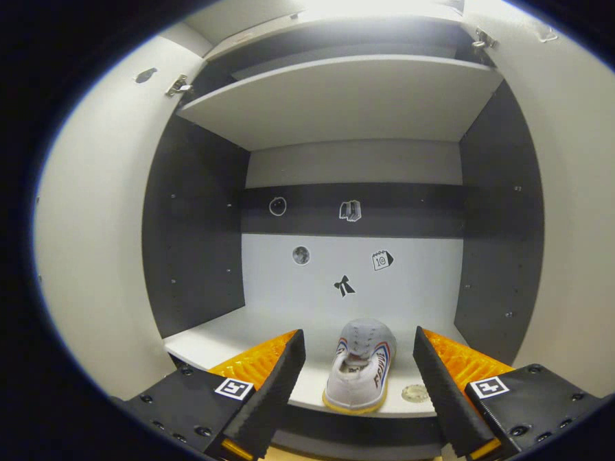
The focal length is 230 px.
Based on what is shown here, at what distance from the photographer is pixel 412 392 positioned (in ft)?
0.547

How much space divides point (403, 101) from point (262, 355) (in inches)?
15.14

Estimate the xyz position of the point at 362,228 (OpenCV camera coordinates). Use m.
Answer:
(0.104, -0.004, 0.412)

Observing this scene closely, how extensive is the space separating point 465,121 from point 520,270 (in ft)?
0.986

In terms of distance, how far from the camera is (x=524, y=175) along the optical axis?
0.126 m

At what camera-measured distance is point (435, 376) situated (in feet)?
0.239

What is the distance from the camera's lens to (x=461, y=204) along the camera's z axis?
343 millimetres

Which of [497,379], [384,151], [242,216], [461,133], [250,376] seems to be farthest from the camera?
[242,216]

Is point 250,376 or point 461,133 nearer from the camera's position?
point 250,376

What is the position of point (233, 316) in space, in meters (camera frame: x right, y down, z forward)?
(-0.177, 0.210, 0.440)

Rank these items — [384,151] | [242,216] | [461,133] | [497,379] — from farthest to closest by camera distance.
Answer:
[242,216]
[384,151]
[461,133]
[497,379]

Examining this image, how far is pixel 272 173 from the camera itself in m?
0.496

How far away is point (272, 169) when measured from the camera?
1.633ft

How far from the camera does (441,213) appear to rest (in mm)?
359

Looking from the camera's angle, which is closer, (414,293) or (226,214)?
(414,293)

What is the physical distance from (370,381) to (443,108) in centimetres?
42.3

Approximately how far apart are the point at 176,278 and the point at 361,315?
0.364m

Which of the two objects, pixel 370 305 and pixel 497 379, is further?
pixel 370 305

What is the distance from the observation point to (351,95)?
27.1cm

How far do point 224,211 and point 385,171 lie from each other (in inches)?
13.85

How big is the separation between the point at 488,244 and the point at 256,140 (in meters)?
0.508

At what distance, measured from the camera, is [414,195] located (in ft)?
1.244

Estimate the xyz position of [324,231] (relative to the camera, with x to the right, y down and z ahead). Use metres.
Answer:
(0.033, 0.002, 0.439)
